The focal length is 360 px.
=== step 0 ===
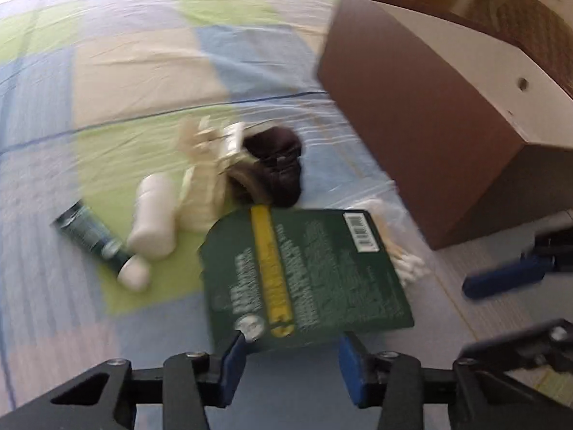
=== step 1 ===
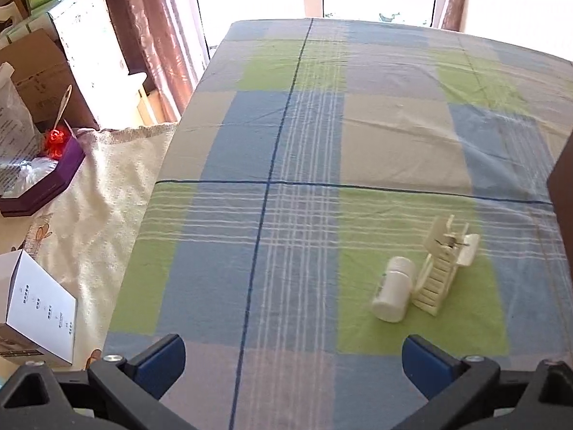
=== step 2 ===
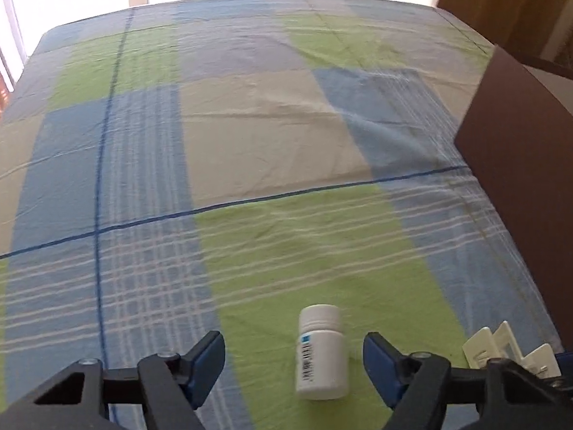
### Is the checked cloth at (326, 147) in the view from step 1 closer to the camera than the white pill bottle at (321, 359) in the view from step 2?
no

